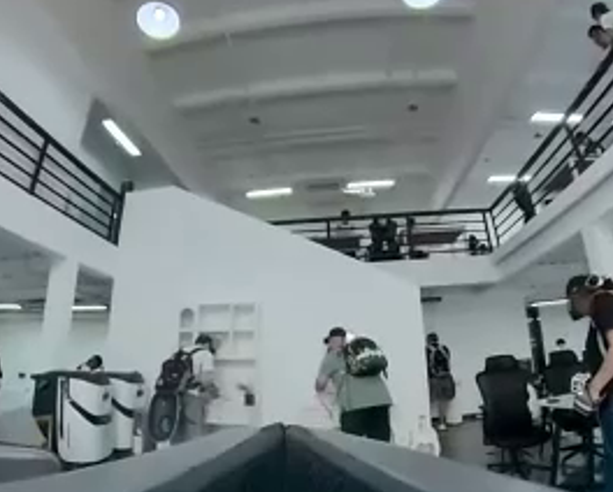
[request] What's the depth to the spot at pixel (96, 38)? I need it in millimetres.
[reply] Relative to the camera, the spot at pixel (96, 38) sits at a depth of 4562 mm.
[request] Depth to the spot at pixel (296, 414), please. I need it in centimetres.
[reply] In this image, the depth of the spot at pixel (296, 414) is roughly 387.0 cm.
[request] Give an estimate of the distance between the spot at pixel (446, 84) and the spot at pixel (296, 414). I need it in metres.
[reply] The spot at pixel (296, 414) lies at a distance from the spot at pixel (446, 84) of about 6.748 m.
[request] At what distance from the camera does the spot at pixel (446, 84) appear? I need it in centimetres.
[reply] From the lens, the spot at pixel (446, 84) is about 671.4 cm away.
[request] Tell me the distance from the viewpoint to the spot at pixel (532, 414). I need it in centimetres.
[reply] The spot at pixel (532, 414) appears at a camera distance of 320.8 cm.
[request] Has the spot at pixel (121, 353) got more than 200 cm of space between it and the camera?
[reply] Yes
